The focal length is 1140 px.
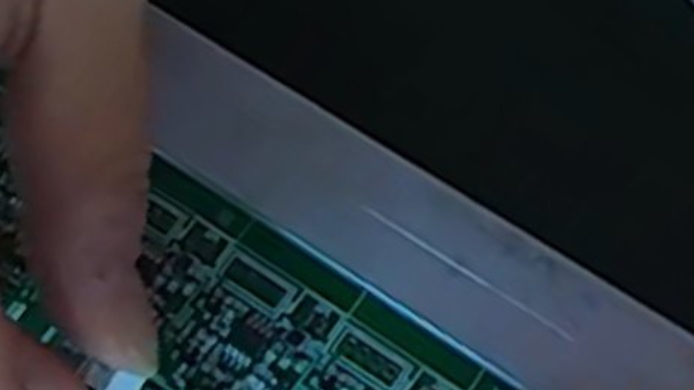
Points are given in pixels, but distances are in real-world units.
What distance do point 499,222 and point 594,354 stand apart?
0.085 ft

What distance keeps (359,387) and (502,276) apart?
0.093 feet

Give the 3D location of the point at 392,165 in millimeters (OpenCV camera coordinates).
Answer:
(8, -5, 187)

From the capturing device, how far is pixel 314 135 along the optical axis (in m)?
0.188

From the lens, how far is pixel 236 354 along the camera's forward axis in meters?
0.177

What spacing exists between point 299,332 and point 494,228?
0.035m

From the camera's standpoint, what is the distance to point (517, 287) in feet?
0.585

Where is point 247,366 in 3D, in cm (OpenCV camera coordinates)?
(-1.5, 2.7, 17.6)

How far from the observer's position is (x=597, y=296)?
175 mm

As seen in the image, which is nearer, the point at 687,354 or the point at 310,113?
the point at 687,354

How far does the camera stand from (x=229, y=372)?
0.176m

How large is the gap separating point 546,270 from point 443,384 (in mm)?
24

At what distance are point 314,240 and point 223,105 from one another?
0.027m

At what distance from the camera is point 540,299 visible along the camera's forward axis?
17.7 centimetres

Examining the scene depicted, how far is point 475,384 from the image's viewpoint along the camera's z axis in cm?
17.4

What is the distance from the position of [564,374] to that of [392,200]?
3.9 cm

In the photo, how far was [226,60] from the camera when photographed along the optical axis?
0.616ft

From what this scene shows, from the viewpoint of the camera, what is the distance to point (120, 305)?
0.530ft

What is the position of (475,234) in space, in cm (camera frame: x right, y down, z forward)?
(2.1, 0.6, 18.2)
